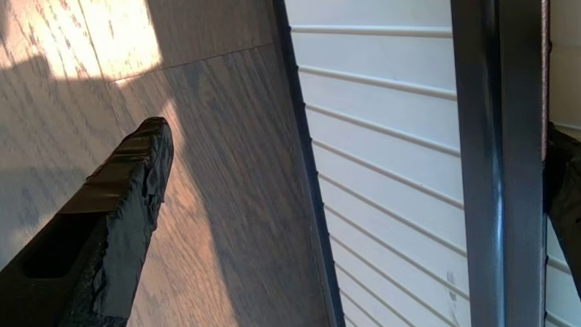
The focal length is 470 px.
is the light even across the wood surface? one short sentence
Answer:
No, bright warm patches of light sit next to dark shadows.
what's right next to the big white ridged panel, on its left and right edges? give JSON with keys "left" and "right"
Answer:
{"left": "thin dark edge strip, with the wood surface beyond it", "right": "thick dark bars"}
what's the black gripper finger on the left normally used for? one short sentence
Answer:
It's used to grip and hold objects.
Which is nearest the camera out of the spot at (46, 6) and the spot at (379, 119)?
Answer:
The spot at (379, 119).
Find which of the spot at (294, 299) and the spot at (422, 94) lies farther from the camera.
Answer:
The spot at (294, 299).
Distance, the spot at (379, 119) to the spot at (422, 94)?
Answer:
34 mm.
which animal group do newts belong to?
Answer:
Amphibians
